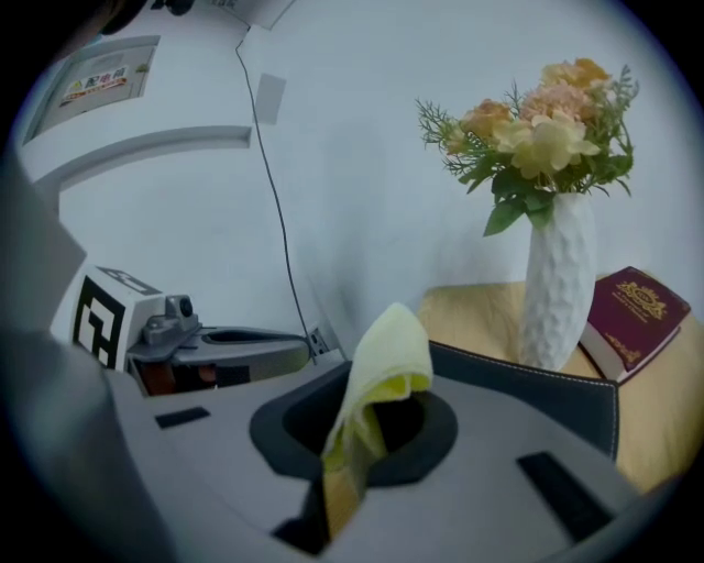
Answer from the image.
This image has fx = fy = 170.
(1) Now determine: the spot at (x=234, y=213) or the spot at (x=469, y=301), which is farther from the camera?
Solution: the spot at (x=234, y=213)
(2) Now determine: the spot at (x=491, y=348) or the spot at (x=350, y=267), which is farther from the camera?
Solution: the spot at (x=350, y=267)
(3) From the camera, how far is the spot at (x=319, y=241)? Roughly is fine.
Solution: about 60 centimetres
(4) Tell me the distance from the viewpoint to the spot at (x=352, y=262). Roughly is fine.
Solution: about 56 centimetres
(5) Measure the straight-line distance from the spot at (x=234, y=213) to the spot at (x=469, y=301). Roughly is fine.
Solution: about 68 centimetres
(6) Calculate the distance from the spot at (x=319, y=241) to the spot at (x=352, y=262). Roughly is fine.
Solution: about 16 centimetres
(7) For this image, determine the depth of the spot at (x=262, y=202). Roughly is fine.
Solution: about 50 centimetres
